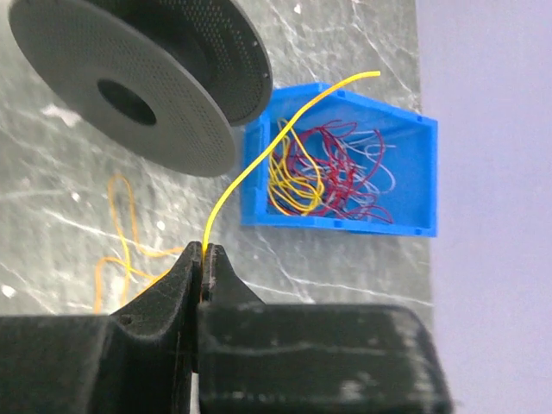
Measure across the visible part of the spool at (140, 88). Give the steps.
Physical span ≈ 19.0 cm
Edge pixels: (51, 88), (272, 88)
Span in the image = 272 - 51 = 221 px
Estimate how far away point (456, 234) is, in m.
0.60
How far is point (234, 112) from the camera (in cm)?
34.1
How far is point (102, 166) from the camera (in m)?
0.39
